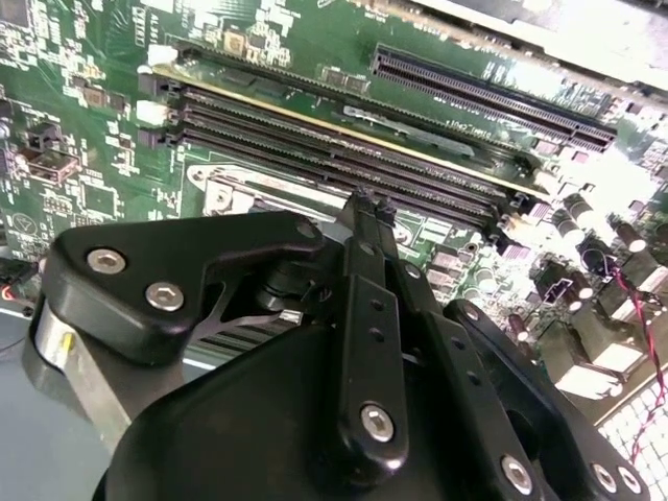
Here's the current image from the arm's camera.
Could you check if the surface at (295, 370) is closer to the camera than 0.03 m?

No

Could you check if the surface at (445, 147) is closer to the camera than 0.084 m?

No

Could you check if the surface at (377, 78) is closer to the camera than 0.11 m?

No

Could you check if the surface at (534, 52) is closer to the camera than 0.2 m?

Yes

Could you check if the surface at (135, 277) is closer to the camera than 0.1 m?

Yes

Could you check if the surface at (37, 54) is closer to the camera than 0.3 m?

Yes

